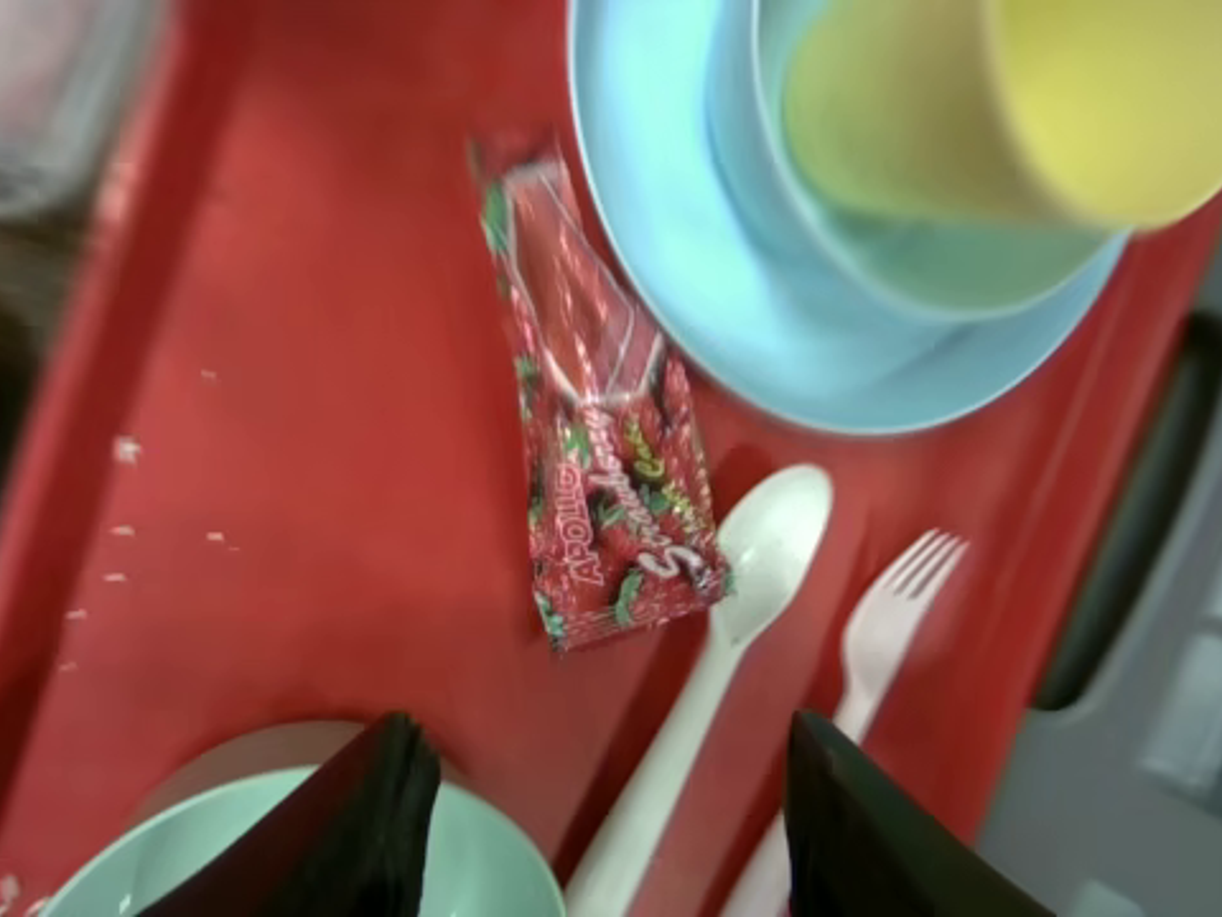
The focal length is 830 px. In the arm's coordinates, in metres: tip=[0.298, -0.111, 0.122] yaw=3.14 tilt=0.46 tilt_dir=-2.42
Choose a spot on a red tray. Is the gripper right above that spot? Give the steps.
Red tray: at (283, 345)
Going straight down, the gripper lands at: (433, 519)
Gap right in the picture ~ -0.034 m
Gap up in the picture ~ 0.044 m
Picture right, in the arm's axes = (cos(yaw), sin(yaw)) = (cos(3.14), sin(3.14)) = (-1.000, 0.002)
Picture up, in the arm's axes = (-sin(yaw), cos(yaw)) = (-0.002, -1.000)
Move = gap right * picture right + gap up * picture up = -0.034 * (-1.000, 0.002) + 0.044 * (-0.002, -1.000) = (0.034, -0.044) m
Target = tip + move = (0.298, -0.111) + (0.034, -0.044) = (0.332, -0.155) m
Length of the move = sqrt(0.034**2 + (-0.044)**2) = 0.056 m
Lined up (within 0.02 m)? 0.056 >= 0.02, so no
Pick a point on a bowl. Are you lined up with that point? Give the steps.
Bowl: at (945, 271)
Going straight down, the gripper lands at: (433, 519)
Gap right in the picture ~ 0.120 m
Gap up in the picture ~ 0.064 m
Picture right, in the arm's axes = (cos(yaw), sin(yaw)) = (cos(3.14), sin(3.14)) = (-1.000, 0.002)
Picture up, in the arm's axes = (-sin(yaw), cos(yaw)) = (-0.002, -1.000)
Move = gap right * picture right + gap up * picture up = 0.120 * (-1.000, 0.002) + 0.064 * (-0.002, -1.000) = (-0.120, -0.064) m
Target = tip + move = (0.298, -0.111) + (-0.120, -0.064) = (0.178, -0.175) m
Length of the move = sqrt((-0.120)**2 + (-0.064)**2) = 0.136 m
Lined up (within 0.02 m)? 0.136 >= 0.02, so no
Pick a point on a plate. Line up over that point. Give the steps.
Plate: at (843, 368)
Going straight down, the gripper lands at: (433, 519)
Gap right in the picture ~ 0.119 m
Gap up in the picture ~ 0.038 m
Picture right, in the arm's axes = (cos(yaw), sin(yaw)) = (cos(3.14), sin(3.14)) = (-1.000, 0.002)
Picture up, in the arm's axes = (-sin(yaw), cos(yaw)) = (-0.002, -1.000)
Move = gap right * picture right + gap up * picture up = 0.119 * (-1.000, 0.002) + 0.038 * (-0.002, -1.000) = (-0.119, -0.038) m
Target = tip + move = (0.298, -0.111) + (-0.119, -0.038) = (0.179, -0.149) m
Length of the move = sqrt((-0.119)**2 + (-0.038)**2) = 0.125 m
Already lined up (within 0.02 m)? 0.125 >= 0.02, so no
